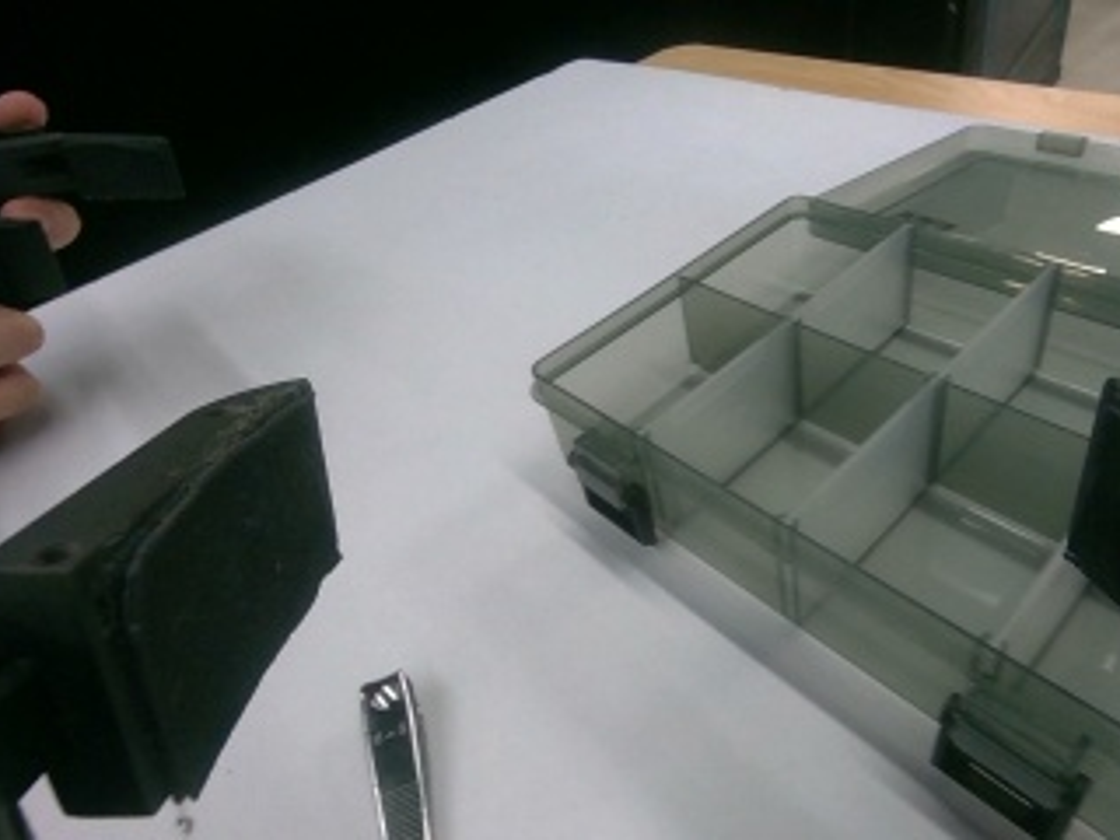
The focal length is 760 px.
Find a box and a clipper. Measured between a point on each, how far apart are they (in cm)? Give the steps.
Box: pixel (883, 435), depth ≈ 18.5 cm
Clipper: pixel (393, 750), depth ≈ 18.1 cm
Gap across the image ≈ 14.0 cm
Depth gap = 18.5 - 18.1 = 0.4 cm
Total distance = √(gap across the image² + depth gap²) = √(14.0² + 0.4²) = 14.0 cm
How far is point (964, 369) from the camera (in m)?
0.204
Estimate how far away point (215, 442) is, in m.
0.072
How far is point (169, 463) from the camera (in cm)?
6.9
